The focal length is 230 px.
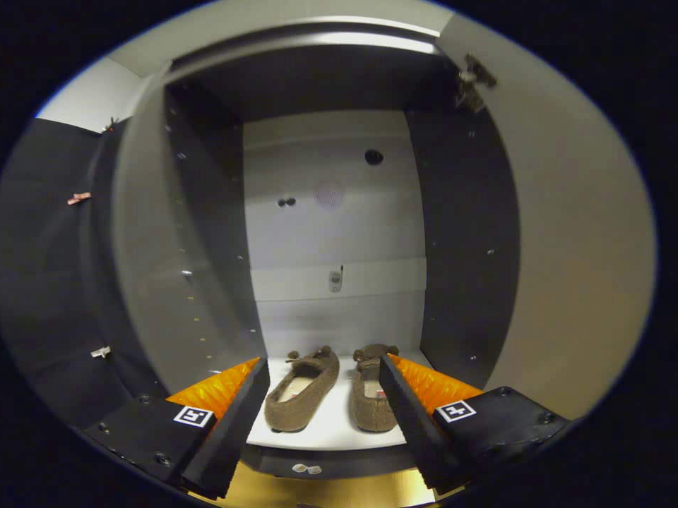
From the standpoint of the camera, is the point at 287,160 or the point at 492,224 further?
the point at 287,160

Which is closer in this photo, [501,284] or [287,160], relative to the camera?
[501,284]

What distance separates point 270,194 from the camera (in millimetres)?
428

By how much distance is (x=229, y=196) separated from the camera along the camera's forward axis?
354 mm

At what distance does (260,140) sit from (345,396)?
0.581 metres

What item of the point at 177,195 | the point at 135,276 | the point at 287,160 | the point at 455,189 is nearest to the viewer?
the point at 135,276

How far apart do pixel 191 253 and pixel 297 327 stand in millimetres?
295

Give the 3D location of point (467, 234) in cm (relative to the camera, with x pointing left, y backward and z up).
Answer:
(-17.5, -28.1, 3.2)

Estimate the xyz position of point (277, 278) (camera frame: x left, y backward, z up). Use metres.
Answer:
(0.122, -0.443, -0.055)

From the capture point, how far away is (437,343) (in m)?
0.375

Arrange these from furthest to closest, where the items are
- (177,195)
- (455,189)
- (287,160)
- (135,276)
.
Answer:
(287,160) > (455,189) > (177,195) > (135,276)

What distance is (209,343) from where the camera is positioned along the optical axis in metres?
0.232

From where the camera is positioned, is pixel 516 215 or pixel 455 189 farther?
pixel 455 189

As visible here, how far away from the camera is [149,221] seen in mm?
161

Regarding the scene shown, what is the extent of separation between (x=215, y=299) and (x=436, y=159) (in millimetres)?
418

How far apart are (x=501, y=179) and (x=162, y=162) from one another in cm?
35.5

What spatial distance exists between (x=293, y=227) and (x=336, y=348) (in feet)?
0.994

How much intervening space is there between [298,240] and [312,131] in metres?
0.267

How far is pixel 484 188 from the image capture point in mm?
221

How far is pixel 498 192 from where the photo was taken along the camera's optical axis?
0.649 feet

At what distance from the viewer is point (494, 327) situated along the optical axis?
0.213 m

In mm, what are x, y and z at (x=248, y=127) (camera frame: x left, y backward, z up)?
(193, -410, 325)

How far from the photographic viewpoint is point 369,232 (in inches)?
17.24
